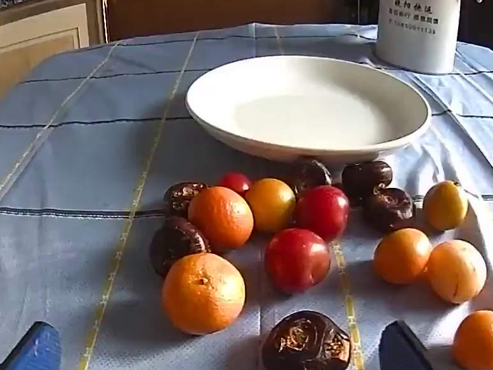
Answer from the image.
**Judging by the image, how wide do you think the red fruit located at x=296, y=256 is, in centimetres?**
4.0 centimetres

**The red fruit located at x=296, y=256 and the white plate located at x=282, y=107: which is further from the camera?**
The white plate

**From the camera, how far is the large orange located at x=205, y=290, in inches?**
8.1 inches

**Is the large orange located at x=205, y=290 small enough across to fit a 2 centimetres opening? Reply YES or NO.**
NO

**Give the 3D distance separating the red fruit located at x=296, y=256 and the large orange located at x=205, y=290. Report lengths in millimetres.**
60 millimetres

